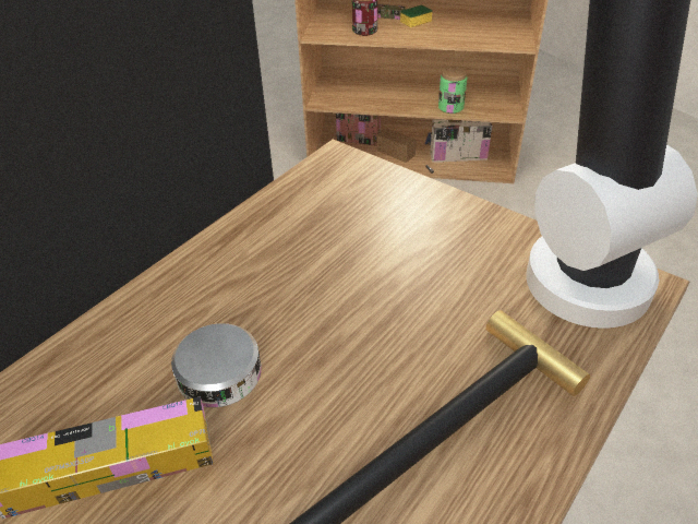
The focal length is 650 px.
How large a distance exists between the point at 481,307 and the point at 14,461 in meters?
0.48

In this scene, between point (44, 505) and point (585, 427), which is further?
point (585, 427)

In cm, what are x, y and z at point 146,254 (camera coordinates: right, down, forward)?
(-30.7, -1.1, 98.0)

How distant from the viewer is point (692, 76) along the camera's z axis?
2505mm

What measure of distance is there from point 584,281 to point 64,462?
53.3cm

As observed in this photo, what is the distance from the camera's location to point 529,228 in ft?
2.69

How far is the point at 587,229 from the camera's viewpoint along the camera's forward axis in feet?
2.06

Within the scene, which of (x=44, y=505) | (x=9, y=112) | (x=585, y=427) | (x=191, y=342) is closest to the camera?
(x=44, y=505)

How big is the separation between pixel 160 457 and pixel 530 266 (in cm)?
43.4

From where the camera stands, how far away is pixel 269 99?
273.9cm

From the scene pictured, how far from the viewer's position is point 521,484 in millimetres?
564

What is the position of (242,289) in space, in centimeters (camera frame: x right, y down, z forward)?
(-12.3, 3.2, 74.8)

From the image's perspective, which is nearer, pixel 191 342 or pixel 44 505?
pixel 44 505

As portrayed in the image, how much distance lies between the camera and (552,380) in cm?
63.6

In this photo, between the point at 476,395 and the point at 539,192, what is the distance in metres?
0.22

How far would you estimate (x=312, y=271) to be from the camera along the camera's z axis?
769 mm

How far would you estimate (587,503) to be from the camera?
4.577ft

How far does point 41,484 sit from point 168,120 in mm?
535

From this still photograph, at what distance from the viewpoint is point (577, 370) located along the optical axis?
620mm

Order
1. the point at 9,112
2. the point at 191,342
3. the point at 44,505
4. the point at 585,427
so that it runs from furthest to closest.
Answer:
1. the point at 9,112
2. the point at 191,342
3. the point at 585,427
4. the point at 44,505

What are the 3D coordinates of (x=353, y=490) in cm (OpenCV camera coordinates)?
(0.4, 18.9, 53.6)

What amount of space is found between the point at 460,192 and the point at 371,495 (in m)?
0.46
